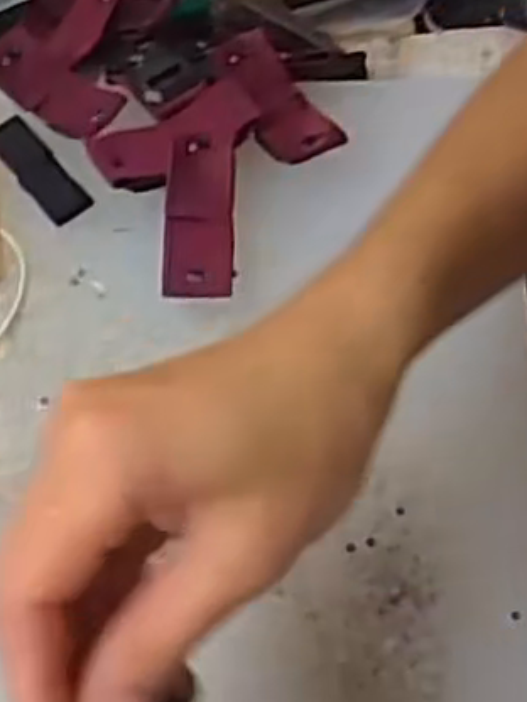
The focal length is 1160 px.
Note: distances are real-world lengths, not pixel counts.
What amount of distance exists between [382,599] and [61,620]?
137 mm

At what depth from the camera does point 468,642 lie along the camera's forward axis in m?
0.37

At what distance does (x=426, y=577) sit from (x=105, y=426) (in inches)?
6.02

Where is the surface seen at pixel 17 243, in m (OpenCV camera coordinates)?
(-0.094, -0.041, 0.438)

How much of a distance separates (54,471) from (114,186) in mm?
194

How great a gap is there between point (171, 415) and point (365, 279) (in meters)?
0.07

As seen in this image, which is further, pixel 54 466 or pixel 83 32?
pixel 83 32

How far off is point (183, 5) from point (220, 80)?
101 mm

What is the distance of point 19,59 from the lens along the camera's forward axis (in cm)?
46.3

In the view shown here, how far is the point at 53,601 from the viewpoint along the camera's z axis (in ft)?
0.85

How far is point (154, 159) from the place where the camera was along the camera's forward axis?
0.43 m

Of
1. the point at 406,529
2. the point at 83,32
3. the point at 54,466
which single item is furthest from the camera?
the point at 83,32

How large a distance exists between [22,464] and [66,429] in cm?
14.1

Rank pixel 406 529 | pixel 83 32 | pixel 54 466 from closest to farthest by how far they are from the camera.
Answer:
pixel 54 466 < pixel 406 529 < pixel 83 32

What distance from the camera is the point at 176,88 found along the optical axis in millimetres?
452

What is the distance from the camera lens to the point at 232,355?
0.939 ft

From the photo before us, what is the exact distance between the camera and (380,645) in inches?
14.40

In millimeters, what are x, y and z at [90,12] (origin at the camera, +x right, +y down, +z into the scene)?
(-76, -149, 494)

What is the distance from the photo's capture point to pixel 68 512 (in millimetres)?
258

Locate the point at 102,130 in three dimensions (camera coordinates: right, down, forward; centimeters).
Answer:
(-6.3, -8.6, 44.3)

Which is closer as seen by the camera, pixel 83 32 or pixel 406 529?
pixel 406 529

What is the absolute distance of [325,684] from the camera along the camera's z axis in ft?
1.18

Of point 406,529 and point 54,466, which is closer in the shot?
point 54,466
